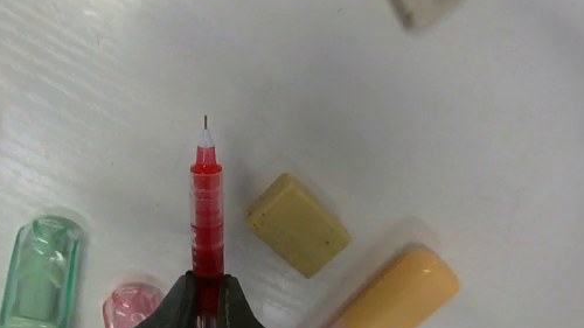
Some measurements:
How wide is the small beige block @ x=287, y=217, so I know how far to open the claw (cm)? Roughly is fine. Just about 2 cm.
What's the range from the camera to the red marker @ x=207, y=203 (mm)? Estimated at 127 mm.
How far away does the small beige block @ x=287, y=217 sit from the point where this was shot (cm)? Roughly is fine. Around 15 cm.
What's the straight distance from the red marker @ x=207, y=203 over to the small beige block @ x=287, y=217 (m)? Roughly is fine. 0.04 m or so.
